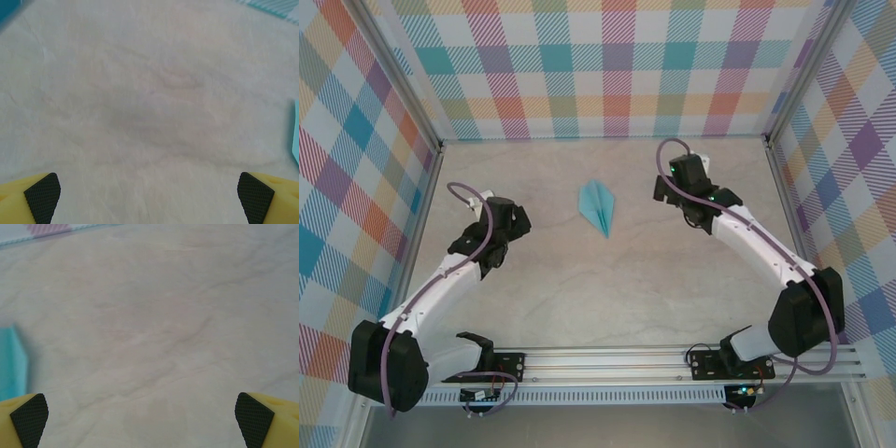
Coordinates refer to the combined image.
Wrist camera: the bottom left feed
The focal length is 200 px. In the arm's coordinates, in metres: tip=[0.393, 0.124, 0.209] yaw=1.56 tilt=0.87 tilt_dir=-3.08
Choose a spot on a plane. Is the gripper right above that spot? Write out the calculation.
Plane: at (1, 359)
Going straight down, the gripper lands at: (153, 409)
Error right in the image ≈ -0.235 m
Error up in the image ≈ 0.074 m
Image right, in the arm's axes = (cos(yaw), sin(yaw)) = (cos(1.56), sin(1.56)) = (0.011, 1.000)
Image up, in the arm's axes = (-sin(yaw), cos(yaw)) = (-1.000, 0.011)
Move = error right * image right + error up * image up = -0.235 * (0.011, 1.000) + 0.074 * (-1.000, 0.011) = (-0.077, -0.234) m
New position = tip + move = (0.393, 0.124) + (-0.077, -0.234) = (0.316, -0.110) m
Length of the move = sqrt((-0.077)^2 + (-0.234)^2) = 0.246 m
Lined up (within 0.02 m)? 0.246 >= 0.02, so no
